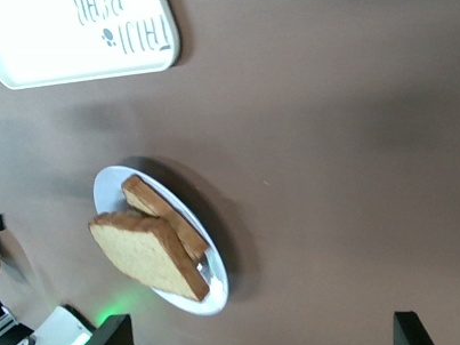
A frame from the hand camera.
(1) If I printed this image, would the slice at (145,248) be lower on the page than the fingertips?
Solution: no
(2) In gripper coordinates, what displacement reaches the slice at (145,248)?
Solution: left: 0.145 m, down: 0.072 m and forward: 0.303 m
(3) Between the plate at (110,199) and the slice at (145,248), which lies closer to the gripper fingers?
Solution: the slice
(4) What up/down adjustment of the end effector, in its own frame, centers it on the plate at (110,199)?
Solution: down: 0.037 m
